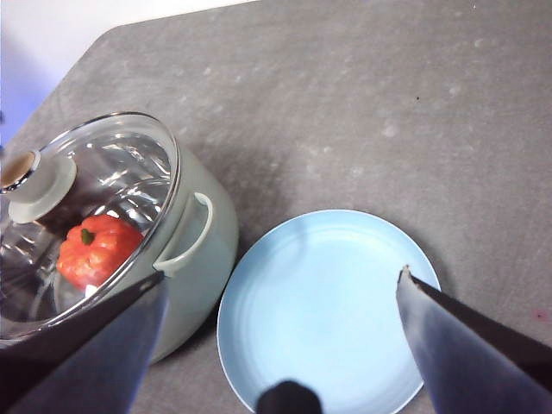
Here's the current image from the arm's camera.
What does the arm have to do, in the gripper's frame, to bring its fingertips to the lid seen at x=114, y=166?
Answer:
Left: 7.2 inches, down: 1.6 inches and forward: 11.8 inches
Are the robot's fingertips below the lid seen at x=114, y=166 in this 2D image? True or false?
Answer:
True
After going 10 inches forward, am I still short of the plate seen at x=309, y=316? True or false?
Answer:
False
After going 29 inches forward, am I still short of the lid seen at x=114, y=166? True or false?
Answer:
False
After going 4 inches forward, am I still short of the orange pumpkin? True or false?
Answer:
True
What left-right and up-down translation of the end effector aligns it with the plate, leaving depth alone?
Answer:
Right: 1.0 inches and down: 6.1 inches
